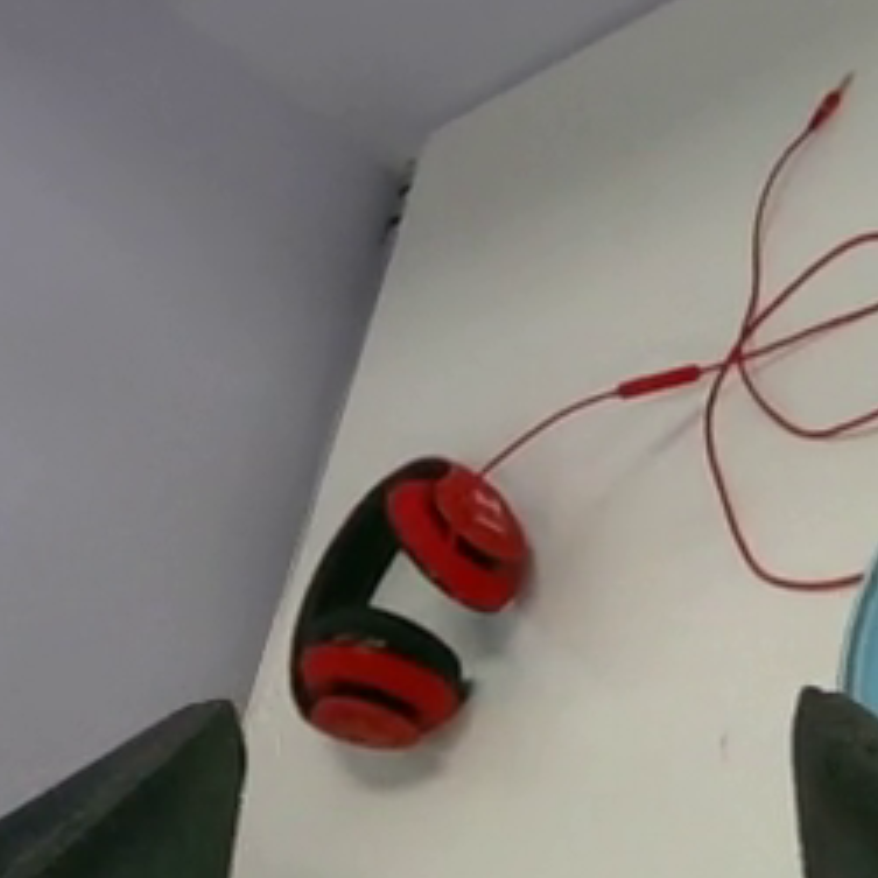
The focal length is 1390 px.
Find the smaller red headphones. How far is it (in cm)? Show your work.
Location: (383, 680)
Endpoints: (339, 737), (472, 471)
Span in the image = √((472 − 339)² + (737 − 471)²) = 297 px
Real span ≈ 15.9 cm
Depth = focal length × real span ÷ span in the image = 1390 × 15.9 ÷ 297 = 74.4 cm
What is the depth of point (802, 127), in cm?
74.9
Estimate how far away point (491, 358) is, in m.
0.890
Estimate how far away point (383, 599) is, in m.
0.873
